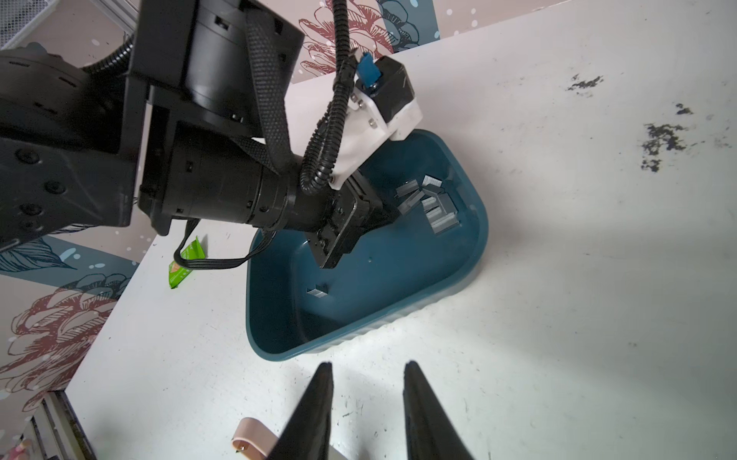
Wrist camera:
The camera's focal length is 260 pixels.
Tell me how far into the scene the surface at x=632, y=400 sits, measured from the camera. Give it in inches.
Approximately 6.5 in.
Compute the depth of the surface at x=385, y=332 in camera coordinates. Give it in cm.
Approximately 25.7 cm.
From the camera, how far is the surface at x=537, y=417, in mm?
Approximately 182 mm.
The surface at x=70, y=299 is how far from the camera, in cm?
Approximately 54.7 cm.
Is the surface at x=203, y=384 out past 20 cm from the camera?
Yes.
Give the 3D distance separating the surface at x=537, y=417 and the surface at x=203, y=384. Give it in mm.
Approximately 378 mm.
